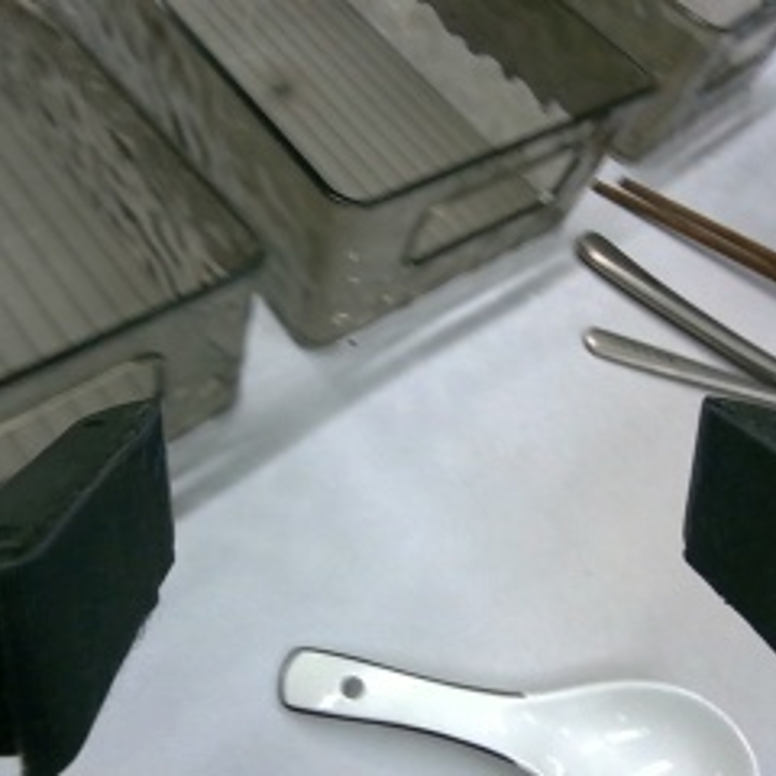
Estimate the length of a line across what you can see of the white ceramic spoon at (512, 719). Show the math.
Physical span: about 13.5 cm
Endpoints: (280, 697), (750, 743)
Apparent span = sqrt((750 - 280)^2 + (743 - 697)^2) = 472 px
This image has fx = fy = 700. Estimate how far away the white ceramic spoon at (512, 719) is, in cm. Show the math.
Depth = focal length * physical span / apparent span = 700 * 13.5 / 472 = 20.0 cm
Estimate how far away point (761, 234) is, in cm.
35.7
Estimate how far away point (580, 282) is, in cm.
31.0
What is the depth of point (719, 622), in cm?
24.1
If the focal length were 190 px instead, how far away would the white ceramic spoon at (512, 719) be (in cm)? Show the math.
Depth = focal length * physical span / apparent span = 190 * 13.5 / 472 = 5.4 cm
